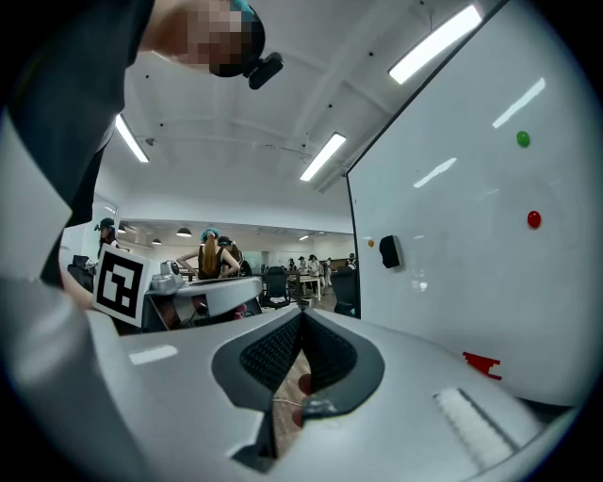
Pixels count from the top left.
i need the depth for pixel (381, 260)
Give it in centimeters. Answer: 54.0cm
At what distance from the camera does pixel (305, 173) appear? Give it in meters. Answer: 2.373m
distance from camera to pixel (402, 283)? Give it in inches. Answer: 16.7in
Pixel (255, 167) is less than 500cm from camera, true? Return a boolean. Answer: true
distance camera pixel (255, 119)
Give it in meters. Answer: 1.945m
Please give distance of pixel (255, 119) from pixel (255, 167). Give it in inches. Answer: 52.0in
